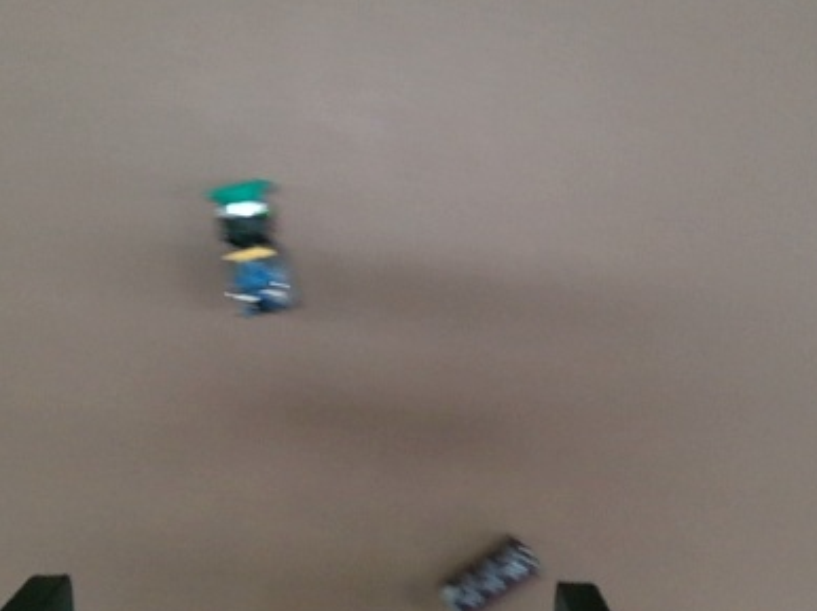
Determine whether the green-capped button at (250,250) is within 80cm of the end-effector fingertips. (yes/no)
yes
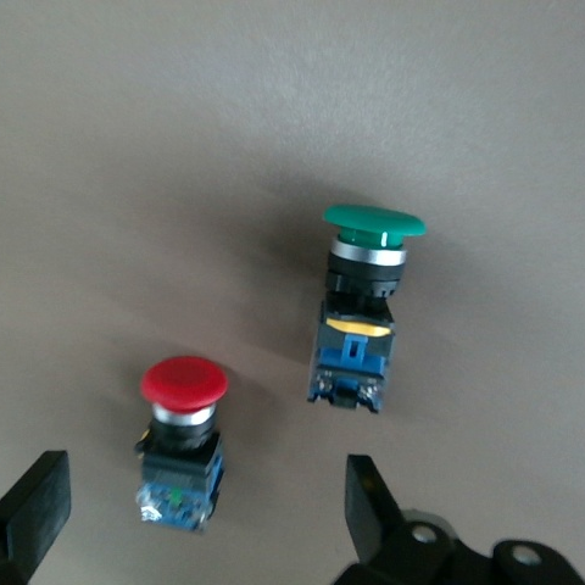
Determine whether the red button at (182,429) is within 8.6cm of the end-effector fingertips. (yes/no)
yes
